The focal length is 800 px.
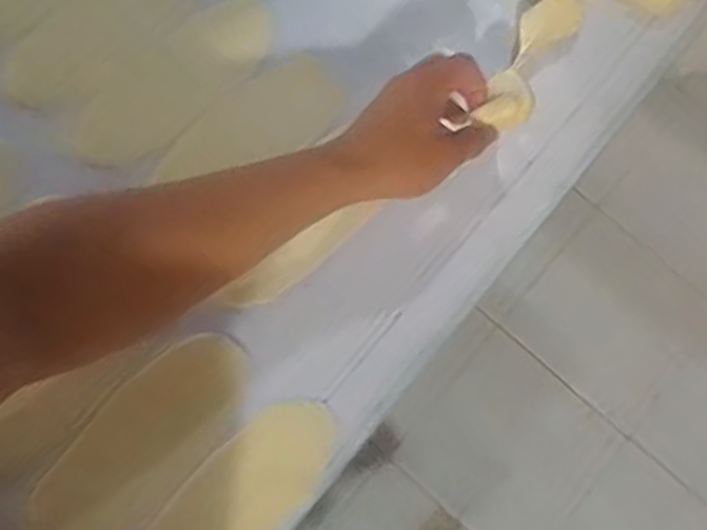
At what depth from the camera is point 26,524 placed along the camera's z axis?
0.589m

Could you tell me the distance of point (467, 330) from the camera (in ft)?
4.581

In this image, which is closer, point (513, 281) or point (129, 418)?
point (129, 418)

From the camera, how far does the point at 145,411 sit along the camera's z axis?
0.607 metres

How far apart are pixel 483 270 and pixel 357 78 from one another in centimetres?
19.9

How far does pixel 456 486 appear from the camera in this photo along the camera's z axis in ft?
4.575

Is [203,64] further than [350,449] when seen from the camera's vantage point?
Yes

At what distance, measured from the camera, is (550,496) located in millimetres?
1393

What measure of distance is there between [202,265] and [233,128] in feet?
0.743

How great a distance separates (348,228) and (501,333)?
832mm

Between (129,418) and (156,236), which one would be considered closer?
(156,236)

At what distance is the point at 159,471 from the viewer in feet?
1.963

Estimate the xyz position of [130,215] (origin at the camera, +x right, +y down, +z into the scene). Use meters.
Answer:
(-0.121, -0.027, 0.448)

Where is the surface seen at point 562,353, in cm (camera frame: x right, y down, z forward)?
(38.4, 16.3, 145.3)

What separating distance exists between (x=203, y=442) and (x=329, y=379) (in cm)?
10.0

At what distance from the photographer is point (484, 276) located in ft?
2.077

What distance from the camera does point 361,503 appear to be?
4.547 feet

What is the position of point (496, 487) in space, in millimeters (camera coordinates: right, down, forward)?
(250, 386, 1394)

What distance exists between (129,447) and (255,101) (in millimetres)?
290

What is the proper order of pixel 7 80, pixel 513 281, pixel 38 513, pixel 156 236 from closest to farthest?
pixel 156 236, pixel 38 513, pixel 7 80, pixel 513 281

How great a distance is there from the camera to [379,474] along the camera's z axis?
1389 millimetres

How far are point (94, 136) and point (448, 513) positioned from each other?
980mm

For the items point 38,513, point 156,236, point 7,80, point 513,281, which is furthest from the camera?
point 513,281
